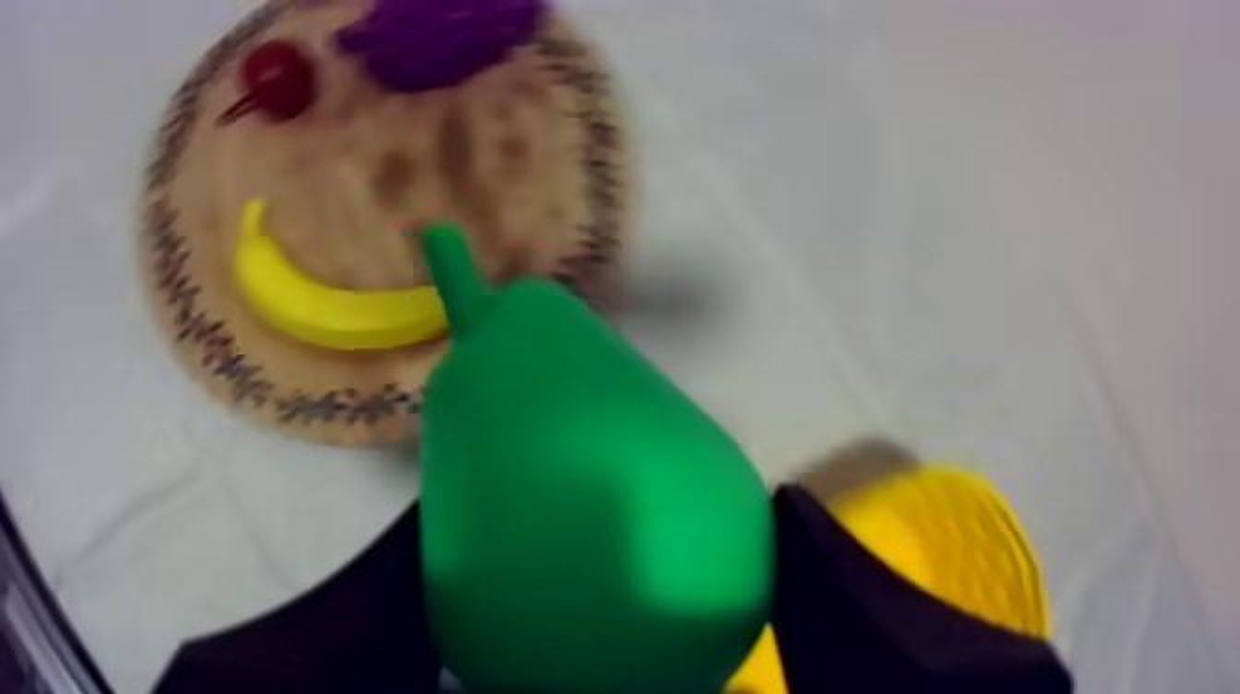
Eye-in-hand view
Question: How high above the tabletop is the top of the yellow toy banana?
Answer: 3 cm

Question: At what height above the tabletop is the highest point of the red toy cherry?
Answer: 4 cm

